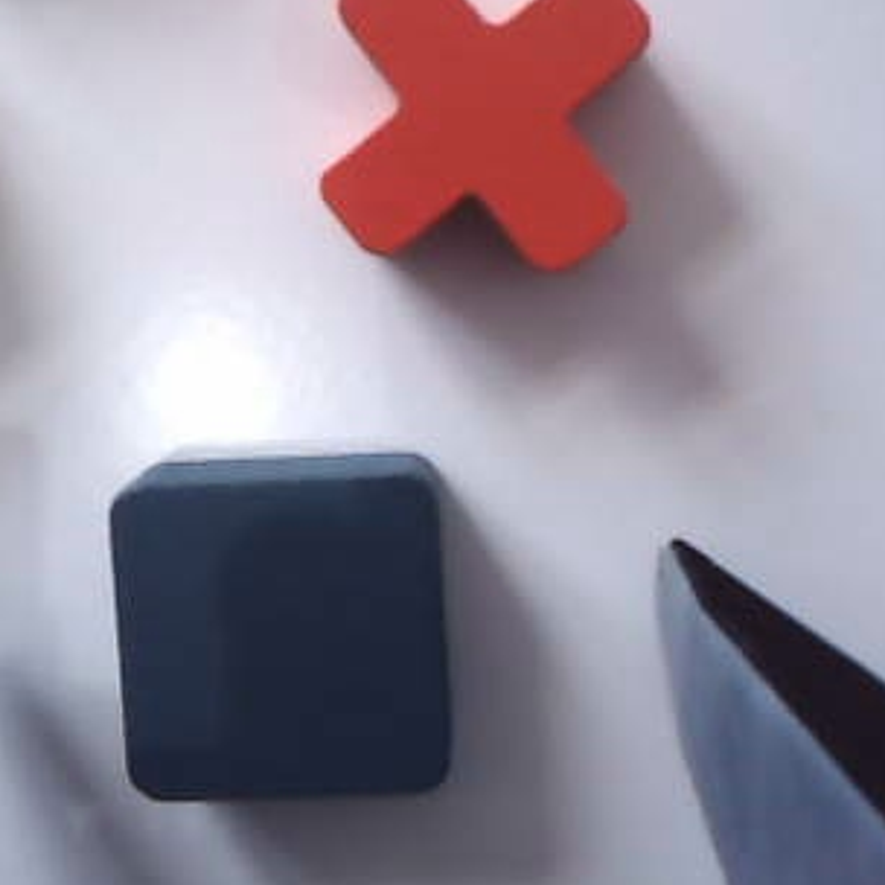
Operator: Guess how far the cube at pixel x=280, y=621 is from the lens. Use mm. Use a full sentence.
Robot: The cube at pixel x=280, y=621 sits 129 mm from the camera.
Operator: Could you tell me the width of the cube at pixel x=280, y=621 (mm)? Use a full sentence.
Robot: The real-world width of the cube at pixel x=280, y=621 is close to 32 mm.
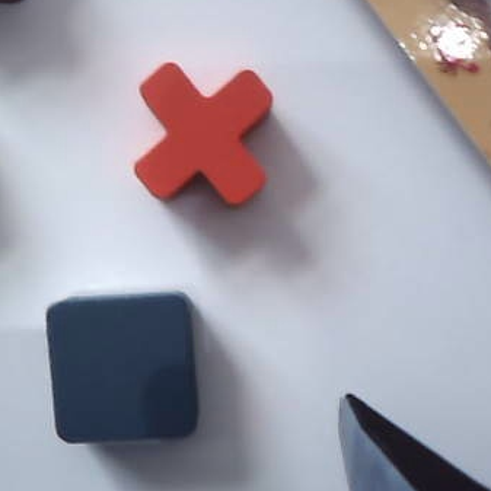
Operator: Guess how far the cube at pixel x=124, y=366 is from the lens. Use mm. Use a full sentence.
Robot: The cube at pixel x=124, y=366 sits 149 mm from the camera.
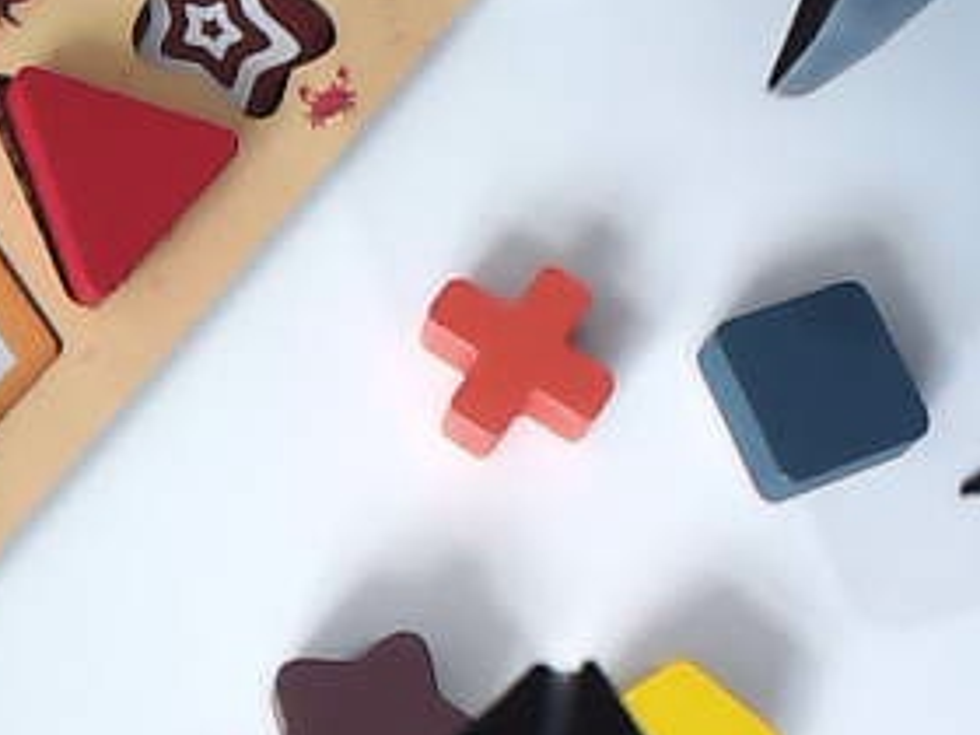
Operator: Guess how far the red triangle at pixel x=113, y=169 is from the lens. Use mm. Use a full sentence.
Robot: The red triangle at pixel x=113, y=169 sits 292 mm from the camera.
